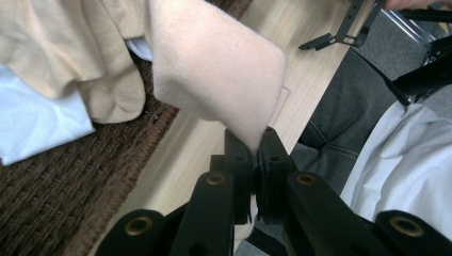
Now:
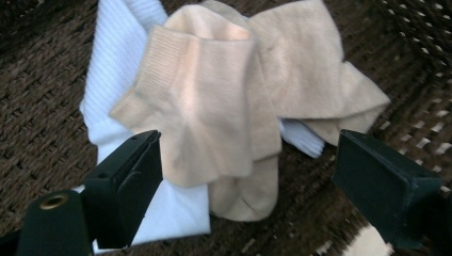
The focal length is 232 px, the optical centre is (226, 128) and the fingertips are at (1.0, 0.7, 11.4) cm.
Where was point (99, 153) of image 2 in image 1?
out of view
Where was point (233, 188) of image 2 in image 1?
[108, 98]
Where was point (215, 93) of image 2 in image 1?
[49, 18]
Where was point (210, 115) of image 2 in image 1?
[53, 35]
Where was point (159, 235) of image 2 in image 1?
[56, 142]
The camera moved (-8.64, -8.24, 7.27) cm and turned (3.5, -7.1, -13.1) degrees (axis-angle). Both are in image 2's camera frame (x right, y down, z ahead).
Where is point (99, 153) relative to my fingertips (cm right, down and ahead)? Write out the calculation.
In image 1: out of view, so can't triangulate
Estimated depth ~ 16.4 cm
Right of the camera = (x - centre x) * depth / focal length = (99 - 226) * 16.4 / 232 = -9.0 cm
Down from the camera = (y - centre y) * depth / focal length = (153 - 128) * 16.4 / 232 = 1.8 cm
From the fingertips = (right, down, depth) - fingertips = (-9.0, 1.8, 16.4) - (1.0, 0.7, 11.4) = (-10.0, 1.1, 5.0) cm
Between the fingers? no
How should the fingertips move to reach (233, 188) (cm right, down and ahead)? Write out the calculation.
In image 1: (108, 98)
Lens distortion: small
Without the rotation = (108, 98) rotated by (-3.5, 7.1, 13.1) degrees = (150, 92)
Disparity in y = 92 - 188 = -96 px
Pixels from centre = 92 - 128 = -36 px
Depth = (focal length * move down - pixels from centre * move ahead) / disparity = (232 * (-8.24) - (-36) * 7.27) / (-96) = (-1911.68 - (-261.72)) / (-96) = -1649.96 / (-96) = 17.2 cm
Right of the camera = (x - centre x) * depth / focal length = (233 - 226) * 17.2 / 232 = 0.5 cm
Down from the camera = (y - centre y) * depth / focal length = (188 - 128) * 17.2 / 232 = 4.4 cm
From the fingertips = (right, down, depth) - fingertips = (0.5, 4.4, 17.2) - (1.0, 0.7, 11.4) = (-0.5, 3.7, 5.8) cm
Between the fingers? no
